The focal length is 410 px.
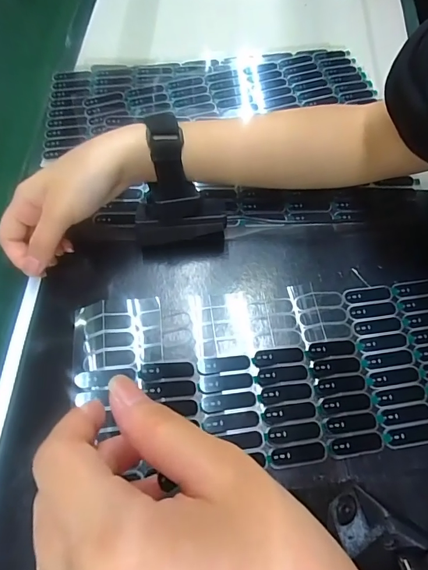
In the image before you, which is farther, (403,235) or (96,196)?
(403,235)

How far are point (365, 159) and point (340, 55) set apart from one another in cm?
19.5

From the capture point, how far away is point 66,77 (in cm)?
42.4

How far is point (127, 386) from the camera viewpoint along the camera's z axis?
5.89 inches

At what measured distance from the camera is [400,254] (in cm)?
34.1

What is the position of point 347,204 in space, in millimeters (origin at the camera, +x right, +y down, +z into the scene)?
(121, -73, 360)

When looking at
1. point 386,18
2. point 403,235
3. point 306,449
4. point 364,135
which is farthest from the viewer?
point 386,18

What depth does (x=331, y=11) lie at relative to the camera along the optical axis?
1.658 ft

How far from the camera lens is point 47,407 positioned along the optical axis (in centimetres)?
29.4

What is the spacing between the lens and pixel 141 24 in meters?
0.54

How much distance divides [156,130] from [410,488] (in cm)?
29.7

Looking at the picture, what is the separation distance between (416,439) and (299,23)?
1.649ft

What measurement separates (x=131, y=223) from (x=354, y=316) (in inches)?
7.83

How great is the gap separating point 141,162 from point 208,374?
0.16m

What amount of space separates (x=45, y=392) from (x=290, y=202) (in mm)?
245

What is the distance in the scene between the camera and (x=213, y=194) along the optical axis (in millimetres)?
365

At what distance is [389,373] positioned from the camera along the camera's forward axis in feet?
0.98

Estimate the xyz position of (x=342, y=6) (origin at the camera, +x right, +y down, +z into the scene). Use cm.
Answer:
(16.6, -36.0, 50.2)

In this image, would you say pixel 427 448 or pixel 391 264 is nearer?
pixel 427 448

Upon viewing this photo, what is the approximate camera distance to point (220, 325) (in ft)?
1.03

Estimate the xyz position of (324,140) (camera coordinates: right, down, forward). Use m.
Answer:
(0.089, -0.117, 0.319)

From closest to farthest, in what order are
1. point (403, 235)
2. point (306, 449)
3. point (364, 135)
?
point (306, 449)
point (364, 135)
point (403, 235)

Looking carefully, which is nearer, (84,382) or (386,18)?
(84,382)
